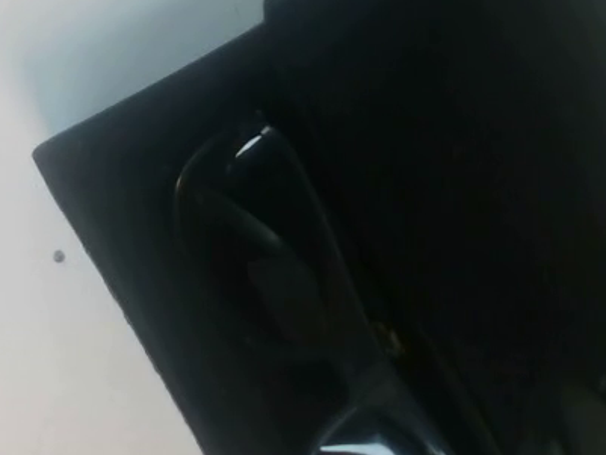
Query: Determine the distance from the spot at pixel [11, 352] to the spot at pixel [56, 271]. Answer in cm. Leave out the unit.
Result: 2.8
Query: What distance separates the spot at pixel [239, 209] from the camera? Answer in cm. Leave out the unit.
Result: 23.2
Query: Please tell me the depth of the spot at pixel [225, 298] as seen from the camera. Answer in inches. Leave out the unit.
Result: 9.1
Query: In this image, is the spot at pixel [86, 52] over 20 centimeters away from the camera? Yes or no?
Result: Yes
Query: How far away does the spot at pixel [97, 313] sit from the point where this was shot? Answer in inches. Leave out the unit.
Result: 10.4
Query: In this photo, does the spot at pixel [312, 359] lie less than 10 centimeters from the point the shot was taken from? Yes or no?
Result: No
